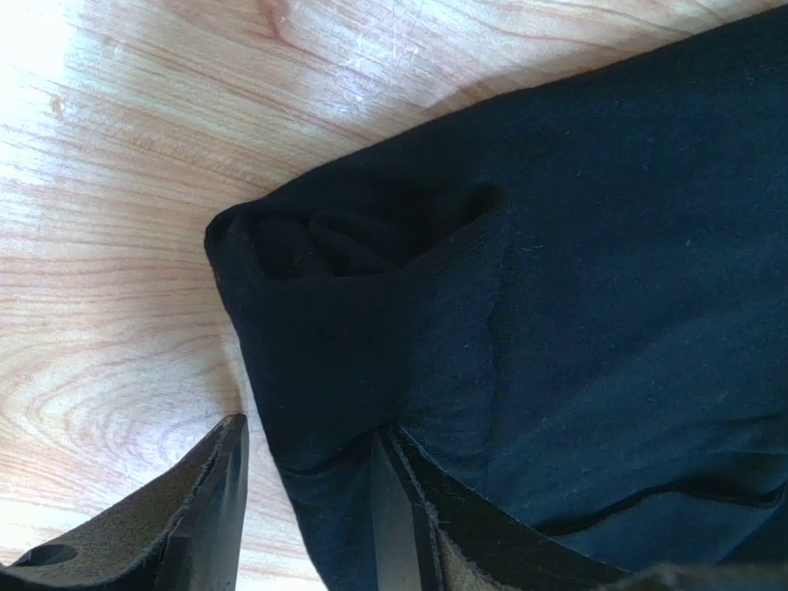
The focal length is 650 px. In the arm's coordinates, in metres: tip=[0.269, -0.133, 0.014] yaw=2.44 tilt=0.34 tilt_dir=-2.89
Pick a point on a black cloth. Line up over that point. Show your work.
Black cloth: at (603, 282)
Spot straight below the gripper: (308, 434)
Offset right in the picture: about 0.066 m
Offset up in the picture: about 0.032 m
Picture right, in the arm's axes = (cos(yaw), sin(yaw)) = (cos(2.44), sin(2.44)) = (-0.764, 0.645)
Picture up, in the arm's axes = (-sin(yaw), cos(yaw)) = (-0.645, -0.764)
Move = offset right * picture right + offset up * picture up = 0.066 * (-0.764, 0.645) + 0.032 * (-0.645, -0.764) = (-0.071, 0.018) m
Goal = tip + move = (0.269, -0.133) + (-0.071, 0.018) = (0.198, -0.115) m
Length of the move = sqrt((-0.071)^2 + 0.018^2) = 0.073 m
Lined up already (within 0.02 m)? 0.073 >= 0.02, so no
